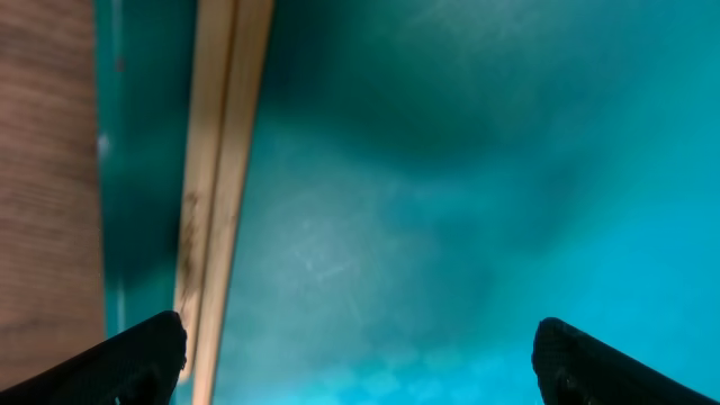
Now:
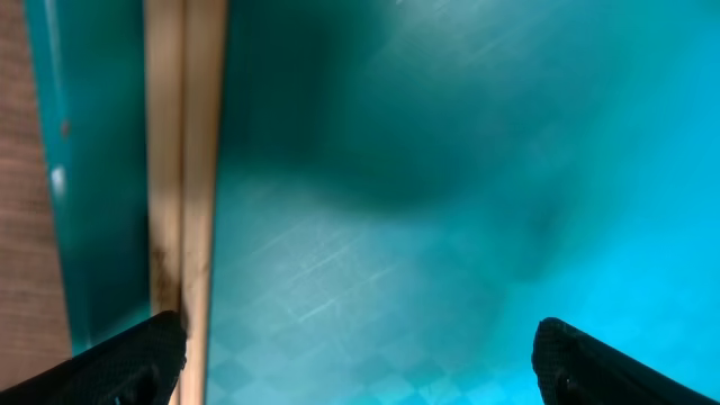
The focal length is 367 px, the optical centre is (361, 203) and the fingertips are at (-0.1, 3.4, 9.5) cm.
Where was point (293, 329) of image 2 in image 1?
[306, 288]
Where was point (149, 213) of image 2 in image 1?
[186, 151]
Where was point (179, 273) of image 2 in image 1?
[209, 220]
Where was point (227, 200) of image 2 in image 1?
[262, 149]
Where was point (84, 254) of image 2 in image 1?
[122, 195]
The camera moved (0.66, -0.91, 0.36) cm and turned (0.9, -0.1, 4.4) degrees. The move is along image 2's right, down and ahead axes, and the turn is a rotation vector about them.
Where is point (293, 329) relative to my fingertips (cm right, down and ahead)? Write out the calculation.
Match in image 1: (306, 288)
Lens distortion: small
Corrected for the turn = (306, 288) rotated by (-0.9, 0.1, -4.4) degrees = (313, 298)
Parallax in y = 298 - 329 = -31 px
Pixels from centre = 298 - 203 = 95 px
Depth = (focal length · move down - pixels from centre · move ahead) / parallax = (367 · (-0.91) - 95 · 0.36) / (-31) = (-333.97 - 34.2) / (-31) = -368.17 / (-31) = 11.9 cm
Right of the camera = (x - centre x) · depth / focal length = (293 - 361) · 11.9 / 367 = -2.2 cm
Down from the camera = (y - centre y) · depth / focal length = (329 - 203) · 11.9 / 367 = 4.1 cm
From the fingertips = (right, down, depth) - fingertips = (-2.2, 4.1, 11.9) - (-0.1, 3.4, 9.5) = (-2.1, 0.7, 2.4) cm
Would the fingertips close on that exact spot? no
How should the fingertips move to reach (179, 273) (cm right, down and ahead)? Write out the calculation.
Match in image 1: (209, 220)
Lens distortion: small
Corrected for the turn = (209, 220) rotated by (-0.9, 0.1, -4.4) degrees = (212, 237)
Parallax in y = 237 - 273 = -36 px
Pixels from centre = 237 - 203 = 34 px
Depth = (focal length · move down - pixels from centre · move ahead) / parallax = (367 · (-0.91) - 34 · 0.36) / (-36) = (-333.97 - 12.24) / (-36) = -346.21 / (-36) = 9.6 cm
Right of the camera = (x - centre x) · depth / focal length = (179 - 361) · 9.6 / 367 = -4.8 cm
Down from the camera = (y - centre y) · depth / focal length = (273 - 203) · 9.6 / 367 = 1.8 cm
From the fingertips = (right, down, depth) - fingertips = (-4.8, 1.8, 9.6) - (-0.1, 3.4, 9.5) = (-4.7, -1.6, 0.1) cm
Would the fingertips close on that exact spot? maybe
